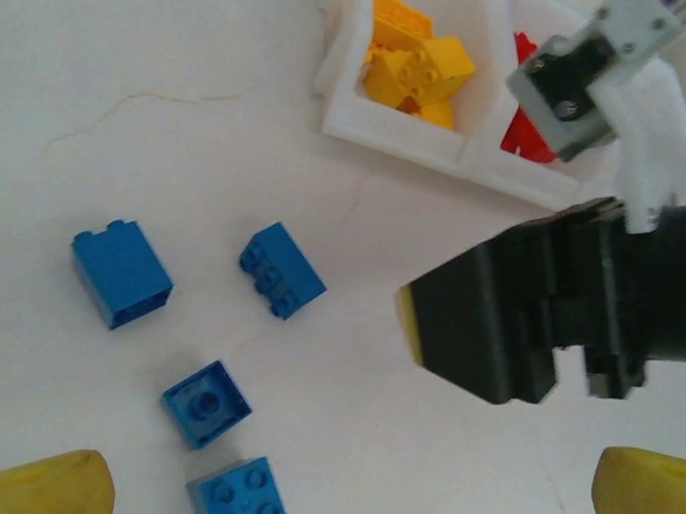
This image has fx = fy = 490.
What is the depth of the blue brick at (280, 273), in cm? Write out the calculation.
Real size: about 4.6 cm
Endpoints: (254, 236), (303, 306)
Size in pixels = sqrt((303 - 254)^2 + (306 - 236)^2) = 85 px
Depth = focal length * real size / size in pixels = 490 * 4.6 / 85 = 26.5 cm
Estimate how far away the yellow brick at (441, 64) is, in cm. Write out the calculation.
Real size: about 5.1 cm
Endpoints: (411, 95), (462, 44)
Size in pixels = sqrt((462 - 411)^2 + (95 - 44)^2) = 72 px
Depth = focal length * real size / size in pixels = 490 * 5.1 / 72 = 34.7 cm
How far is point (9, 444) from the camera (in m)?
0.210
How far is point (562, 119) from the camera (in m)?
0.168
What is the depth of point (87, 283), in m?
0.230
